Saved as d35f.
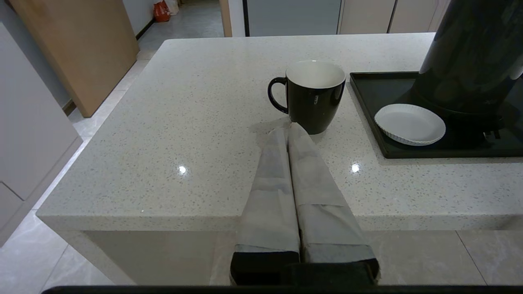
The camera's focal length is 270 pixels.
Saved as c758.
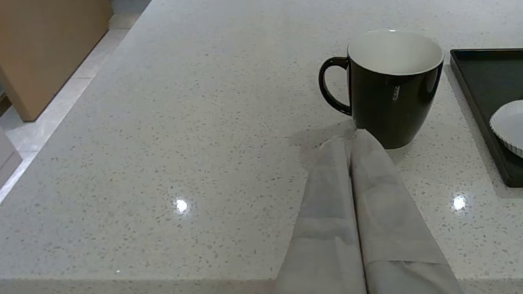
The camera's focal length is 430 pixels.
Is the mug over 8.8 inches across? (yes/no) No
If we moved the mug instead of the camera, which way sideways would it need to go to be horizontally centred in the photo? Left
